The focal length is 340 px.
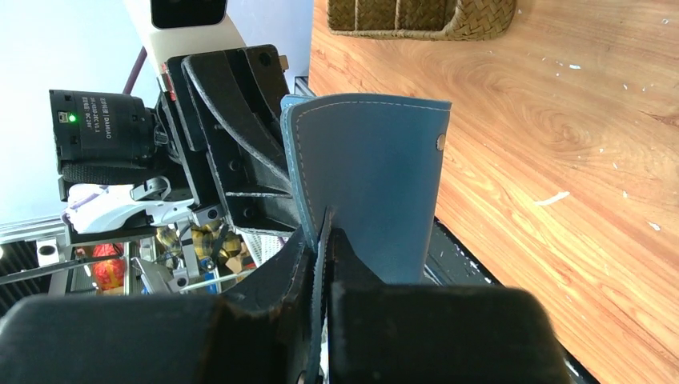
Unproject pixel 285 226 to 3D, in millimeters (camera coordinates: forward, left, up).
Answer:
(191, 28, -20)

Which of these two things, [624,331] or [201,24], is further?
[624,331]

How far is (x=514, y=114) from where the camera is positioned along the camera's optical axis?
30.9 centimetres

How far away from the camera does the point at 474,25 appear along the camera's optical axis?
0.926 feet

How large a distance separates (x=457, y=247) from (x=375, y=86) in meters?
0.256

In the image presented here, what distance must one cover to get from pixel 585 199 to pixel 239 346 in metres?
0.304

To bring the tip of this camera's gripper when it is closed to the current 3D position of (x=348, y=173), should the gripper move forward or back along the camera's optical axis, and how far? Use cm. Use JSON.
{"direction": "back", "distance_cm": 2.2}

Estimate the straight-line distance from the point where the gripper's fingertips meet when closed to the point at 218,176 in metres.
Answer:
0.078

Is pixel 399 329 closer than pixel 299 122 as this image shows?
Yes

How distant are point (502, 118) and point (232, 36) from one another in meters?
0.249

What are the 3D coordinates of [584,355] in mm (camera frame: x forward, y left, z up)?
(288, -210, -140)

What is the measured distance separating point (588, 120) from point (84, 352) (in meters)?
0.315

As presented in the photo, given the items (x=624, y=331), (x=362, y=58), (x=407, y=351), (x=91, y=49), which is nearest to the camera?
(x=407, y=351)

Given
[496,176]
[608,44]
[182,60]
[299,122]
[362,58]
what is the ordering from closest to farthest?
[299,122] < [182,60] < [608,44] < [496,176] < [362,58]

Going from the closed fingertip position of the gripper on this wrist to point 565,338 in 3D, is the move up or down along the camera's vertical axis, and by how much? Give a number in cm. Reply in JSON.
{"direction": "down", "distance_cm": 11.3}

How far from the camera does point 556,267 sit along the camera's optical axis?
0.298 metres

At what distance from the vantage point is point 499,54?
0.313 m

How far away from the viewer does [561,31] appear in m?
0.261

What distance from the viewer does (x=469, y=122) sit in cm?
35.8

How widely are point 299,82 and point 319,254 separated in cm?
73.8

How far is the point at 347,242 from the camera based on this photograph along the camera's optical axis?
120 millimetres

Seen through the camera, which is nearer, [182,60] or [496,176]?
[182,60]

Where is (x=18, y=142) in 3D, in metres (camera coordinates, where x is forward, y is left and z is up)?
(0.636, 0.594, 0.089)

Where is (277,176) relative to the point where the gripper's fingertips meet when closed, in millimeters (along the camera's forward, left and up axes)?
(31, 25, 25)

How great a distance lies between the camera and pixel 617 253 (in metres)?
0.252

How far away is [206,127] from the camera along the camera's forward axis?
18.4cm

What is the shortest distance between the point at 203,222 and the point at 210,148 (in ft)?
0.154
